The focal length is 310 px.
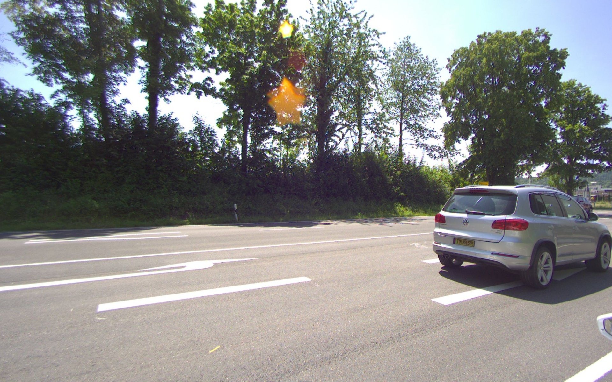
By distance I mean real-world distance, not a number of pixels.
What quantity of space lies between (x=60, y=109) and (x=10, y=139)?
3084 millimetres

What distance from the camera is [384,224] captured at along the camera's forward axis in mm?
13795

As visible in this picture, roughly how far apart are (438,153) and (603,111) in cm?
3188

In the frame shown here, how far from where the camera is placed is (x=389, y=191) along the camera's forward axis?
28.0 metres

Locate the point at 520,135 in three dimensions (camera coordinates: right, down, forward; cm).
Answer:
(1978, -517, 2918)

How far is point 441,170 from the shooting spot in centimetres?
3853

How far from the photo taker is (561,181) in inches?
1903

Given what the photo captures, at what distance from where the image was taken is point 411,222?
18.5 feet

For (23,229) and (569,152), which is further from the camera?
(569,152)

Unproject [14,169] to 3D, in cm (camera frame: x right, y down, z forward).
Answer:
(-1366, -106, 1459)

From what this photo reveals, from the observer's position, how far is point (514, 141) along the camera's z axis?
29.3 metres

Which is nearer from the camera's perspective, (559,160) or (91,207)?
(91,207)

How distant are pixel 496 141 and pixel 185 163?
89.6 feet

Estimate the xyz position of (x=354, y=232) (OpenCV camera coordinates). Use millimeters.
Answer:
(1614, 1325, 11007)

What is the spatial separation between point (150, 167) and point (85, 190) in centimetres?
324

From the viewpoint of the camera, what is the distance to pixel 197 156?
21411mm

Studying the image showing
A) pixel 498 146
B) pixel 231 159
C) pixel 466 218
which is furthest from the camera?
pixel 498 146

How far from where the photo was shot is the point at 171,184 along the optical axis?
18.2 meters

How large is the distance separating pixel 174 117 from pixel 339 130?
1341 cm

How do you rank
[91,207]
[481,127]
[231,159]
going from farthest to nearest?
[481,127]
[231,159]
[91,207]

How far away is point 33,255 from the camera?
21.3 feet

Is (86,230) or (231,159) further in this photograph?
(231,159)

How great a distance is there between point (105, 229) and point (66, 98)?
887cm
